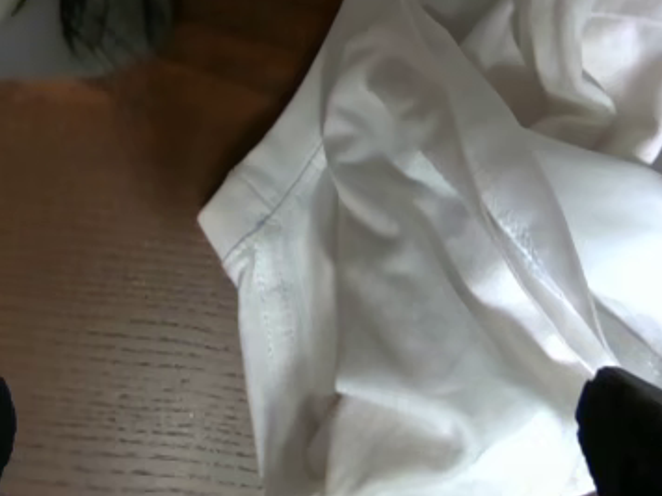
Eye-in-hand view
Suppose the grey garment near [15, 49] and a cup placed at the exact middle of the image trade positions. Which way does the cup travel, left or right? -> left
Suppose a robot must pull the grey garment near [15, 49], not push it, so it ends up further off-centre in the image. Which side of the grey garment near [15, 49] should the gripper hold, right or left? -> left
